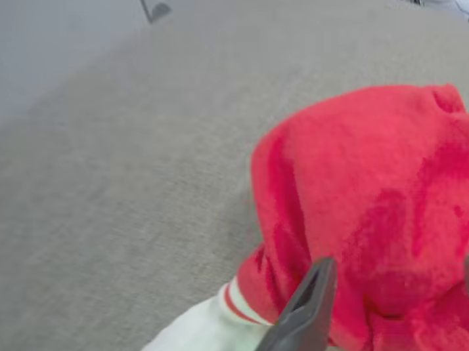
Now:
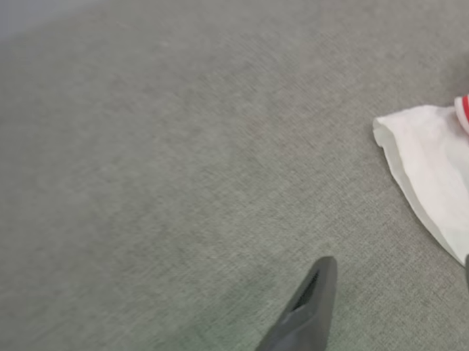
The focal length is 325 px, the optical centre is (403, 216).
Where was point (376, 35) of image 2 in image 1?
[109, 228]
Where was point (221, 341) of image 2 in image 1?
out of view
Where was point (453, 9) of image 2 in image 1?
[216, 140]
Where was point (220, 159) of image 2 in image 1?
out of view
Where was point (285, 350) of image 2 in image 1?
on the gripper
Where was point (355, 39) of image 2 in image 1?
[77, 250]
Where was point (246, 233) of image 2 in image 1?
out of view
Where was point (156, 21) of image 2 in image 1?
out of view
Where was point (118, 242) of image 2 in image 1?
out of view
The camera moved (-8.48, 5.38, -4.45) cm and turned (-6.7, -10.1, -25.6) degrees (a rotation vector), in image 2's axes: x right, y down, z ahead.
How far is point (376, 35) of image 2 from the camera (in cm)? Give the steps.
In image 1: (109, 228)
Lens distortion: too large to triangulate
Estimated depth ≈ 22.2 cm
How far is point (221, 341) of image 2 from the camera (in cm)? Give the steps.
In image 1: out of view, so can't triangulate
Estimated depth ≈ 13.6 cm
